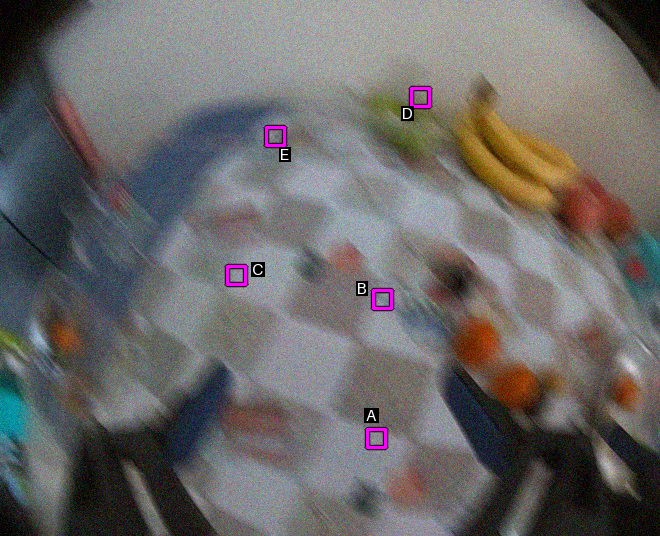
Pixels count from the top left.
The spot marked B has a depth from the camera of 213 millimetres.
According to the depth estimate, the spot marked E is 332 millimetres from the camera.
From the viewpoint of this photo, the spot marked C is 229 millimetres away.
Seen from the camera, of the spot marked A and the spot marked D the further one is the spot marked D.
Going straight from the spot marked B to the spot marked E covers 302 millimetres.
